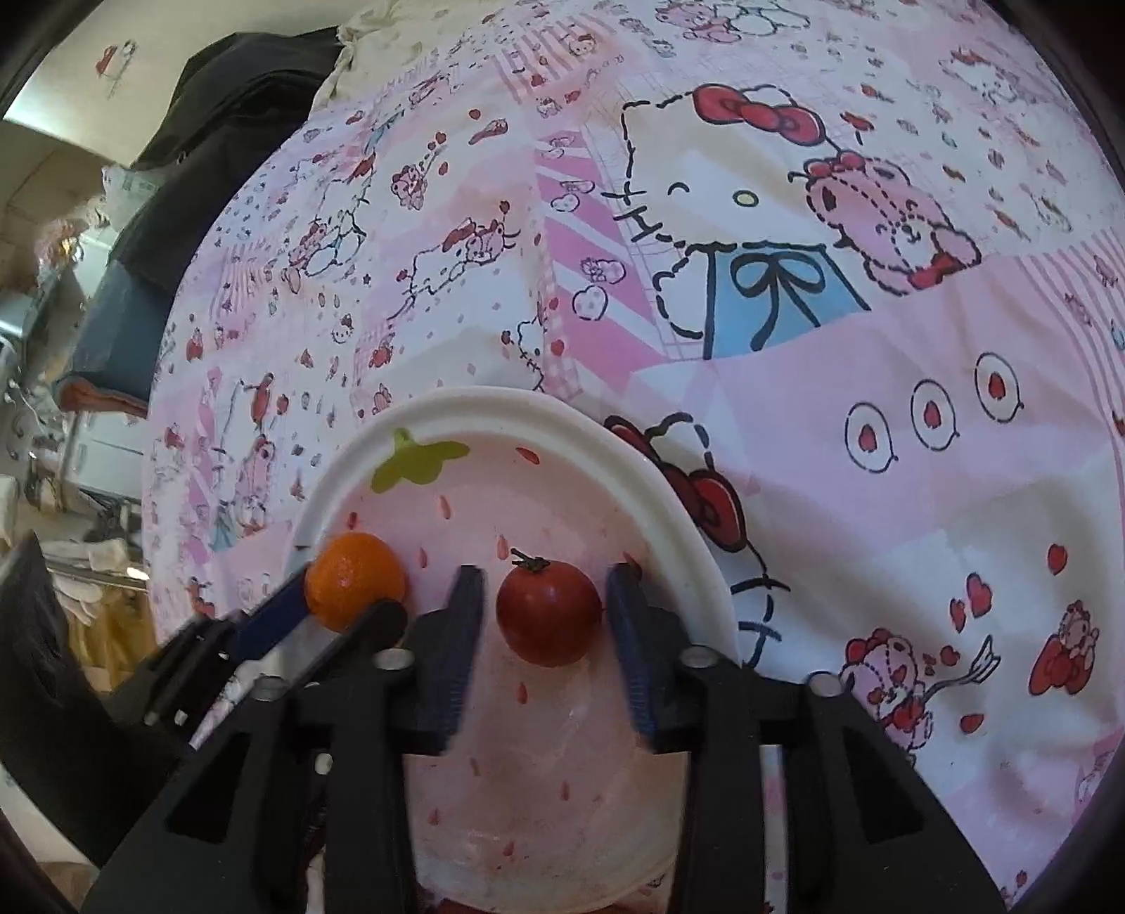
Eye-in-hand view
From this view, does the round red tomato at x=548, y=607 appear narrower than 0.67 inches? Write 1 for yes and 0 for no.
0
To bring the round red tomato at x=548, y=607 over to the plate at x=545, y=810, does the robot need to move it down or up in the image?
down
